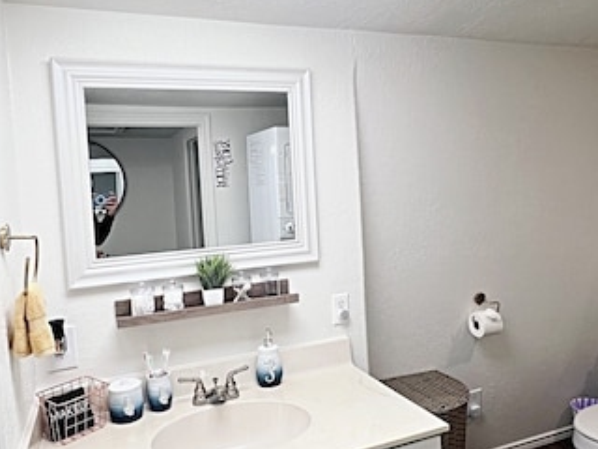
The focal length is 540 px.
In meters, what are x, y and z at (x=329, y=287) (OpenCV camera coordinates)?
(0.12, 0.24, 2.08)

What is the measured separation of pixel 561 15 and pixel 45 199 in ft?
6.68

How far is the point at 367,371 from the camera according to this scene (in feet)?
6.97

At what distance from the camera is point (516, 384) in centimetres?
272

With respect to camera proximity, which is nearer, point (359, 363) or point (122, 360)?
point (122, 360)

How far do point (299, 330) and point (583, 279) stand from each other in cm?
168

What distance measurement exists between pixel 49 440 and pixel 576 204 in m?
2.56

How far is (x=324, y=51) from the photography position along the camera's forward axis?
2.06m

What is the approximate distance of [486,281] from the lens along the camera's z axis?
255cm

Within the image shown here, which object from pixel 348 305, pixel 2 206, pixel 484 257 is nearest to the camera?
pixel 2 206

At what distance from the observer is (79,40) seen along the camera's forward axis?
1697mm

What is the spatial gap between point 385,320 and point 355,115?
884 millimetres

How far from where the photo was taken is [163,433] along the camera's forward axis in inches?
63.0

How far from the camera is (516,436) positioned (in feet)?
9.10

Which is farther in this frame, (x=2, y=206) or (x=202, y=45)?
(x=202, y=45)

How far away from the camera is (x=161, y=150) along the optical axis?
1860 mm

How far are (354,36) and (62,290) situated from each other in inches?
56.7

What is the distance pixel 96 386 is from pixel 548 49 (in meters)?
2.46

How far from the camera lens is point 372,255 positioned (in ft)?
7.48

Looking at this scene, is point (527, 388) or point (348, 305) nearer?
point (348, 305)

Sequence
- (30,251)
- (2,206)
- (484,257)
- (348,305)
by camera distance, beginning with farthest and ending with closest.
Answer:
1. (484,257)
2. (348,305)
3. (30,251)
4. (2,206)

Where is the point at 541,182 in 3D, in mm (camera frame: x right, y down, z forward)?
(1170, -206, 2656)

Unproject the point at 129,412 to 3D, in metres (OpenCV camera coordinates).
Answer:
(-0.52, 0.57, 1.63)
